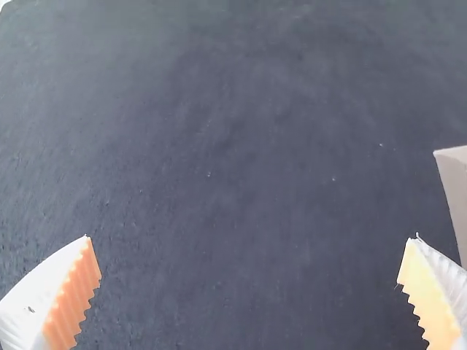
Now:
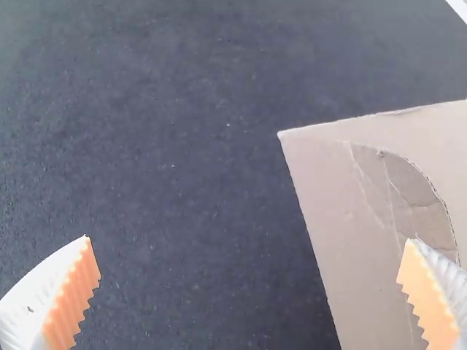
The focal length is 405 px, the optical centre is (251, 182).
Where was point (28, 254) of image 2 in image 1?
[186, 251]
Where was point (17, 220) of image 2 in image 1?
[176, 219]
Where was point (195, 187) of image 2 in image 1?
[350, 199]
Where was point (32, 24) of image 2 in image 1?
[182, 39]
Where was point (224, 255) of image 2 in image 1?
[372, 261]
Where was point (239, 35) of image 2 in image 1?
[384, 62]
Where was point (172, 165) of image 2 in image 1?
[330, 179]
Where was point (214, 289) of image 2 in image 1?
[361, 290]
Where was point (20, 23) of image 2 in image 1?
[169, 37]
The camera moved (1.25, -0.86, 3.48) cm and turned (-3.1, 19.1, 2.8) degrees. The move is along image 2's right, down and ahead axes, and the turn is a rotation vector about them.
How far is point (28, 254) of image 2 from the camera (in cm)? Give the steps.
Match in image 1: (186, 251)
Lens distortion: too large to triangulate
Depth ~ 23.7 cm
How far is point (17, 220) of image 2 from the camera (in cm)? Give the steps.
Match in image 1: (176, 219)
Lens distortion: too large to triangulate
Depth ~ 24.5 cm
